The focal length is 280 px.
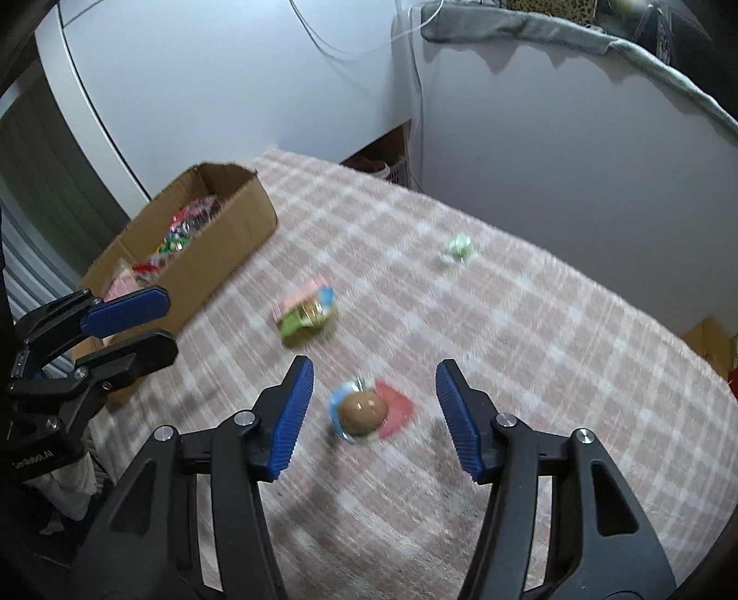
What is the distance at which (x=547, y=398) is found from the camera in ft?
0.481

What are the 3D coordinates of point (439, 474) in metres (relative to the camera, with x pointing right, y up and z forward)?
(0.040, -0.104, 0.136)

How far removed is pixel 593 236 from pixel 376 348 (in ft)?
2.063

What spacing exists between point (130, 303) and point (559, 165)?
691 mm

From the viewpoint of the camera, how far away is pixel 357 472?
14.4 centimetres

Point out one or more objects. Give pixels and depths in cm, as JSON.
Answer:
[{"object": "green sweet", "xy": [456, 249], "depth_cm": 22.1}, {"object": "box", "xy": [221, 249], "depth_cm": 22.3}]

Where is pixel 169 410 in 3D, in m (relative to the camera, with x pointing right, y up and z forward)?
(-0.166, -0.097, 0.177)

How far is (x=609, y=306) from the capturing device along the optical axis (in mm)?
167

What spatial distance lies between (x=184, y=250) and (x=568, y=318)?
296 mm

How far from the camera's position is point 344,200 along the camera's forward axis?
27.8 centimetres

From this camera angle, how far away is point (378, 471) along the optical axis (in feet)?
0.469

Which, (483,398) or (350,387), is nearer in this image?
(483,398)

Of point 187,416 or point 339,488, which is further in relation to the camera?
point 187,416

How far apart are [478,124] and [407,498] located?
2.246 feet

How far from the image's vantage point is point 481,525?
4.44 inches

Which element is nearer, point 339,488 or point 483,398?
point 483,398

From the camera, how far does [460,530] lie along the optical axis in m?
0.114

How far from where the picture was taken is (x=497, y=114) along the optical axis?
1.587 ft
